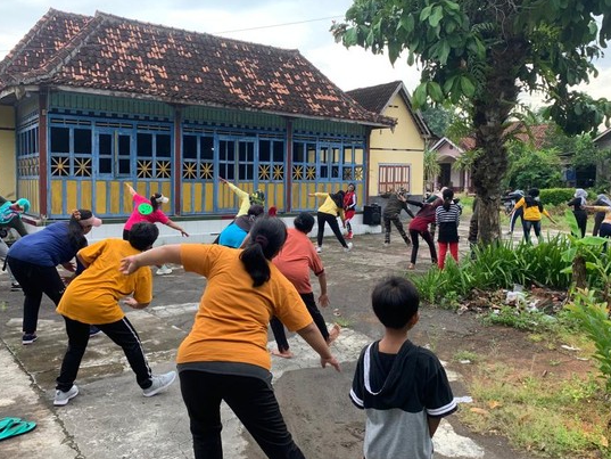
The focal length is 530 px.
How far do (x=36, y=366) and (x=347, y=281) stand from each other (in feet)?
16.9

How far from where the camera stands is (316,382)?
4598mm

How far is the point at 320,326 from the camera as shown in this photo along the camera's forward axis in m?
5.02

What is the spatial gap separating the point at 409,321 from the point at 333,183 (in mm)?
13432

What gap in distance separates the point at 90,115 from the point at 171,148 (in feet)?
6.31

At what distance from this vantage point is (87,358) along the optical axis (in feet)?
16.6

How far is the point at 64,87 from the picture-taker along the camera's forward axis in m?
10.2

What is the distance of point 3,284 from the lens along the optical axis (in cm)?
850

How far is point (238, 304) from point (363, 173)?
13923 millimetres

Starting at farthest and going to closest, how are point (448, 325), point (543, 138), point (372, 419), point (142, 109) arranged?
point (543, 138) > point (142, 109) > point (448, 325) > point (372, 419)

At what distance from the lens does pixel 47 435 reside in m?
3.56

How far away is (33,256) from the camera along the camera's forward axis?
4.95 m

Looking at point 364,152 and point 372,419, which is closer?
point 372,419

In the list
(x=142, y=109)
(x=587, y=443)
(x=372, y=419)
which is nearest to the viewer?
(x=372, y=419)

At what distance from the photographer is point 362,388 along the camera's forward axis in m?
2.27

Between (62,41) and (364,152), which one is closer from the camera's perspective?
(62,41)

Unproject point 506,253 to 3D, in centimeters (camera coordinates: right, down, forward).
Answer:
(282, 33, 742)

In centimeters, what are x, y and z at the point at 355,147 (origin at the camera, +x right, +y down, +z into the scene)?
(151, -248, 1595)

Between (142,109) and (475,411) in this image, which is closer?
(475,411)

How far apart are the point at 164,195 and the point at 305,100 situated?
186 inches

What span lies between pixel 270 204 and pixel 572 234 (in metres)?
8.56

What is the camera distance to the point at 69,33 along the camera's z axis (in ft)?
44.3

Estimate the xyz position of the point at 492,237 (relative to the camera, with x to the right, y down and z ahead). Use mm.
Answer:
(2774, 117, 7855)
